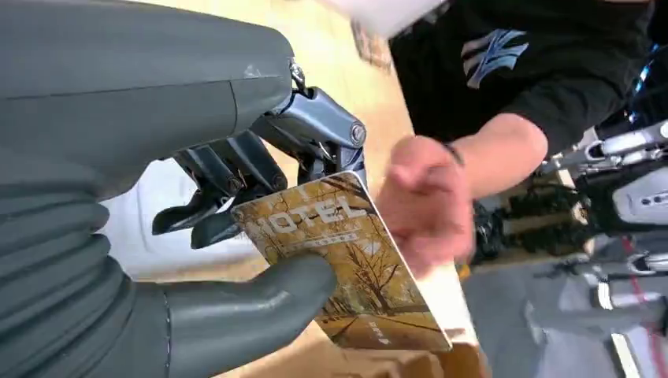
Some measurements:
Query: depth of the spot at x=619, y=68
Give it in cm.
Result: about 53.6 cm
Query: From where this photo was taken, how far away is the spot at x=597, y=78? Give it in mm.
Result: about 536 mm
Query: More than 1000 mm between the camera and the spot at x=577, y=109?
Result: no
